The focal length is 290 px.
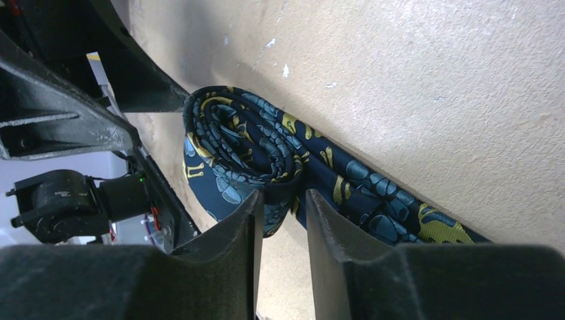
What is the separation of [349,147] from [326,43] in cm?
5.4

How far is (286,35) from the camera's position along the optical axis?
16.6cm

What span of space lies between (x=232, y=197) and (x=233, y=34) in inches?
4.70

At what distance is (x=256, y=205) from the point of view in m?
0.119

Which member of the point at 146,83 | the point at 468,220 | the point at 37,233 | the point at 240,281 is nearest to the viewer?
the point at 240,281

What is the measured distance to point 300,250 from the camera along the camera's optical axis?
0.669 feet

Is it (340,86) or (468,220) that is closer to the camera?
(468,220)

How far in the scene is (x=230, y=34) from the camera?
208mm

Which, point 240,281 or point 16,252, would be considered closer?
point 16,252

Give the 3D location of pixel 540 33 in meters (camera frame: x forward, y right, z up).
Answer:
(0.087, 0.076, 0.040)

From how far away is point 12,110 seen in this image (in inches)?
6.70

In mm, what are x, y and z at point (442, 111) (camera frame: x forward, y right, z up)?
(112, 60, 21)

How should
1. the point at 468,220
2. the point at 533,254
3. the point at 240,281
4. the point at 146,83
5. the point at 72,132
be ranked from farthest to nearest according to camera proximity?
1. the point at 146,83
2. the point at 72,132
3. the point at 468,220
4. the point at 240,281
5. the point at 533,254

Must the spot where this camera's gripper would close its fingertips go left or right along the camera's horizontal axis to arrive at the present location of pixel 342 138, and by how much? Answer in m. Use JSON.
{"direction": "right", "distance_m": 0.030}

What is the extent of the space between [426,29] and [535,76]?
0.131 ft

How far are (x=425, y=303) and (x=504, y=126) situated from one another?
0.310 ft

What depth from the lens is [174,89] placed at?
0.224 metres

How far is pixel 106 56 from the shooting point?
0.735ft

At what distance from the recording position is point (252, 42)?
191 mm

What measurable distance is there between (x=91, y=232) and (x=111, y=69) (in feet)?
0.806

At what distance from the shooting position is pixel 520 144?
9.6cm

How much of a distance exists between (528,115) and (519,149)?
11 millimetres

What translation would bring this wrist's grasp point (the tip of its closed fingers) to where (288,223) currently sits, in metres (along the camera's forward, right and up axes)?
(0.057, 0.002, -0.026)

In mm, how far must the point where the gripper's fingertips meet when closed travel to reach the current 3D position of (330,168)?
28

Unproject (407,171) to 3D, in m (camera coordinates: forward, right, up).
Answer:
(0.129, 0.053, -0.003)

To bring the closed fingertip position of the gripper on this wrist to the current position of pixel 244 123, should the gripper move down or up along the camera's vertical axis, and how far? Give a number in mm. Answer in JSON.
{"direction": "up", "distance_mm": 41}

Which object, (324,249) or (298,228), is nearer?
(324,249)
